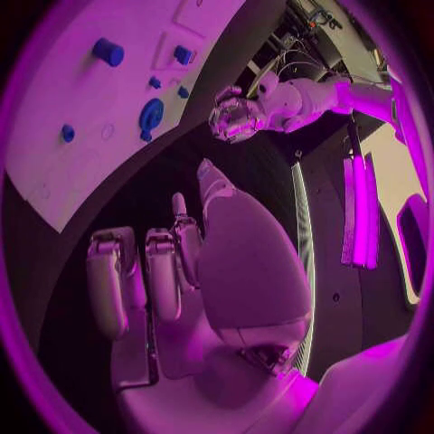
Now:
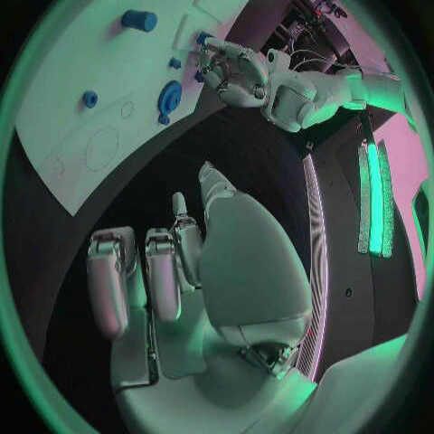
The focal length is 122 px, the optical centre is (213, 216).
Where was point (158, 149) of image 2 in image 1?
[142, 163]
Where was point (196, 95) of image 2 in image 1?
[180, 109]
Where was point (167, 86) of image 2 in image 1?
[148, 104]
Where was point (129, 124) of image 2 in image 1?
[110, 145]
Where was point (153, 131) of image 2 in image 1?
[135, 148]
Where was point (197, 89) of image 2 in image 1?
[181, 103]
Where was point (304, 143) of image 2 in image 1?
[293, 151]
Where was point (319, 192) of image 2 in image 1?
[307, 199]
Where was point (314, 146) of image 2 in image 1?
[302, 155]
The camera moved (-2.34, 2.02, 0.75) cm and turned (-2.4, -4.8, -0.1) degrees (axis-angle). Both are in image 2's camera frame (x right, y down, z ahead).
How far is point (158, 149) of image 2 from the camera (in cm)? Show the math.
Same point in image 1: (142, 163)
Lens distortion: too large to triangulate
Depth ≈ 34.5 cm
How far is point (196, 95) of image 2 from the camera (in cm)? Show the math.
Same point in image 1: (180, 109)
Lens distortion: too large to triangulate
Depth ≈ 29.5 cm
